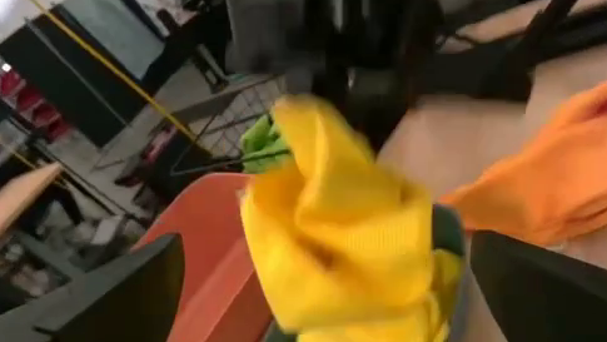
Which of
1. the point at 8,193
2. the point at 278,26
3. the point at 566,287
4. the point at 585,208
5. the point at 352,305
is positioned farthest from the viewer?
the point at 8,193

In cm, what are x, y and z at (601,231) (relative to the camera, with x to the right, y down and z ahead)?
(25.8, 5.2, 35.6)

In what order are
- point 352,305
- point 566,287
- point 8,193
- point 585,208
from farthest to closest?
point 8,193 > point 585,208 > point 352,305 > point 566,287

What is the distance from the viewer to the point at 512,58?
585mm

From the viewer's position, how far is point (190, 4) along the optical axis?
14.691ft

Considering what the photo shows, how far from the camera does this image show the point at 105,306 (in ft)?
0.226

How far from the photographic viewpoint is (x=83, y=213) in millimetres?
3317

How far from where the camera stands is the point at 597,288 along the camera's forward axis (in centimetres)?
7.1

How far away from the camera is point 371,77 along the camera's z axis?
230 millimetres

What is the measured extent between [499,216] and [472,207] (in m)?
0.026

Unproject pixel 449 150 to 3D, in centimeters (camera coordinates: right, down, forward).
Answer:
(19.0, -2.6, 53.7)

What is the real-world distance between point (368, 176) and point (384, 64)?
66 mm

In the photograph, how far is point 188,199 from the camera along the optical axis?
0.574 meters

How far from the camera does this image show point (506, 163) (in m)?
0.387

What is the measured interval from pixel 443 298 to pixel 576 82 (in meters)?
0.356

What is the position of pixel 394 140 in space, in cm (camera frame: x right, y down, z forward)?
(13.7, -4.5, 61.9)

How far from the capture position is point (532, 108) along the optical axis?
51.8 cm

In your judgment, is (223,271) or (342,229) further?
(223,271)

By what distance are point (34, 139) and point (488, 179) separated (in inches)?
117.88

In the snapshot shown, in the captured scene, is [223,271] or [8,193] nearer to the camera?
[223,271]

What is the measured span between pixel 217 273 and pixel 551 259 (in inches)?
21.89

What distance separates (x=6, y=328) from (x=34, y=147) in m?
3.115

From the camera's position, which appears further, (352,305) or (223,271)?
(223,271)
